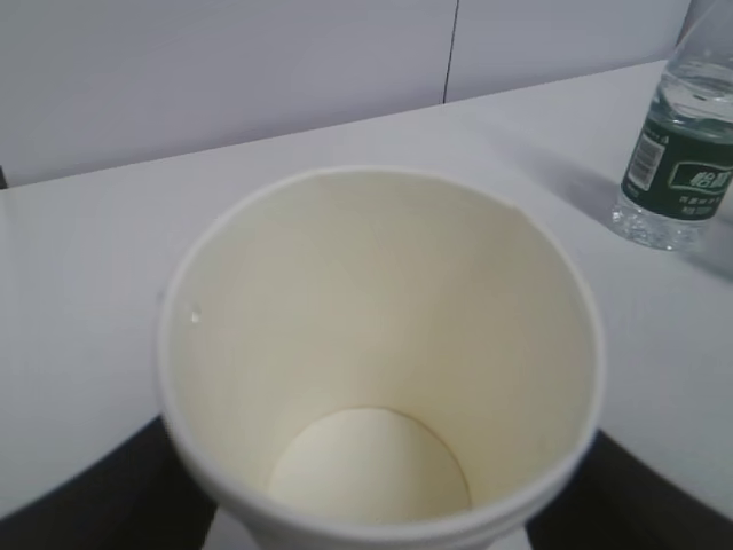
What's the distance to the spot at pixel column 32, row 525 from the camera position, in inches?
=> 2.7 inches.
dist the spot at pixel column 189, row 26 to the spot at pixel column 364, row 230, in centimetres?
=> 32.3 centimetres.
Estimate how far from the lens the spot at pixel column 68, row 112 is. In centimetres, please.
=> 36.7 centimetres.
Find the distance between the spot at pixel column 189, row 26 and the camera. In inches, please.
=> 15.0 inches.
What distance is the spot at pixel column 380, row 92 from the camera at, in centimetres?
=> 49.4 centimetres.
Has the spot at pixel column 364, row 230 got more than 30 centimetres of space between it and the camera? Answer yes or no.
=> No.
